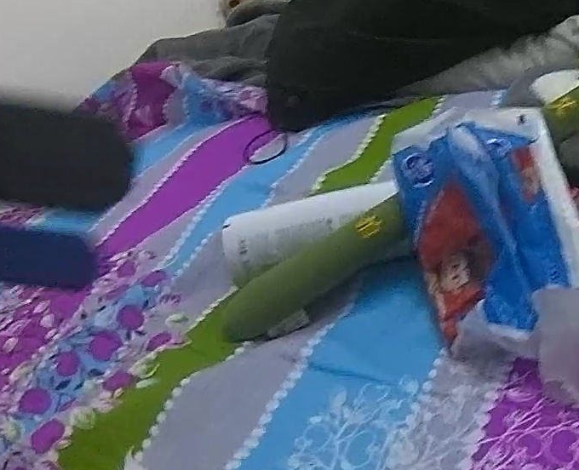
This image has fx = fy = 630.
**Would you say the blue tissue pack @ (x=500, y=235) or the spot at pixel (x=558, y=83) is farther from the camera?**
spot at pixel (x=558, y=83)

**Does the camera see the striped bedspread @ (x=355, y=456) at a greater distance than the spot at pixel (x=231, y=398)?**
no

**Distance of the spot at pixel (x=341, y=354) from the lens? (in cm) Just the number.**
37.4

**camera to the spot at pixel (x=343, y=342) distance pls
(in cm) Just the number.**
38.3

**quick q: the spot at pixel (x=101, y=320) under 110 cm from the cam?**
yes

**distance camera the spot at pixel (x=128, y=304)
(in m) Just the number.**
0.468

